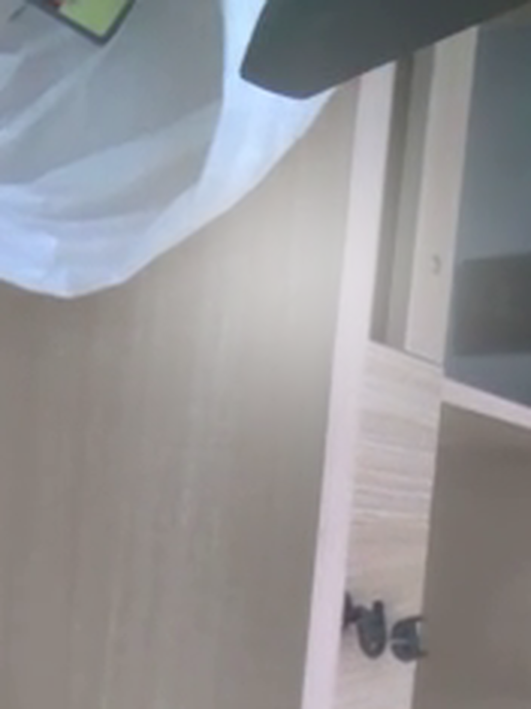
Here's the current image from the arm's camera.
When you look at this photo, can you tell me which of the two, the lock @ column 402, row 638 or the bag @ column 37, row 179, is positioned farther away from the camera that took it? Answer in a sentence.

The bag, it's more distant.

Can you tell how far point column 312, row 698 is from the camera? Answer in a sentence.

It's 43.5 cm away.

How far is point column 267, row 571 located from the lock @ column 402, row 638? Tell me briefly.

approx 8.8 cm

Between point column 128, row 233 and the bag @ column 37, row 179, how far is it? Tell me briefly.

Just about 9.3 cm.

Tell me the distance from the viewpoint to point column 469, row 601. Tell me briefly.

Estimated at 100.2 cm.

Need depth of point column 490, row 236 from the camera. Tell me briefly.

About 120.8 cm.

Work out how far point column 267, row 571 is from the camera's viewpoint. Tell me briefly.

Looks like 45.8 cm.

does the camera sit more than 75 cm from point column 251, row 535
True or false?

False

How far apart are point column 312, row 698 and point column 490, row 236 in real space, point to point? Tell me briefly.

Around 86.0 cm.

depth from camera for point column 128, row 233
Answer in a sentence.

I'd say 52.0 cm.

